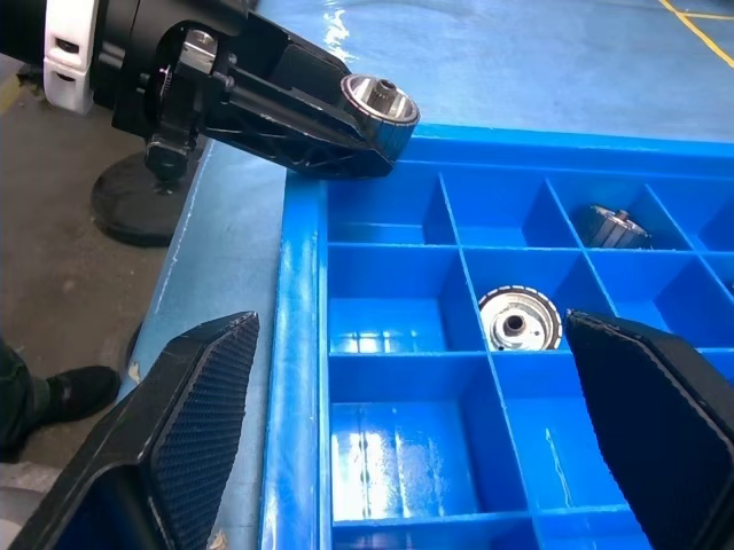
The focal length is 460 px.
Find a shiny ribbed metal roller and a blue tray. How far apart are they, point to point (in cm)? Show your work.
Shiny ribbed metal roller: at (383, 109), depth ≈ 17.2 cm
Blue tray: at (414, 438), depth ≈ 18.7 cm
Difference across the image ≈ 13.1 cm
Depth difference = 18.7 - 17.2 = 1.5 cm
Distance = sqrt(difference across the image^2 + depth difference^2) = sqrt(13.1^2 + 1.5^2) = 13.2 cm
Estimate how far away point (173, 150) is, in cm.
14.1
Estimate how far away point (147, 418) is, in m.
0.063
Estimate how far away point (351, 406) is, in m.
0.192
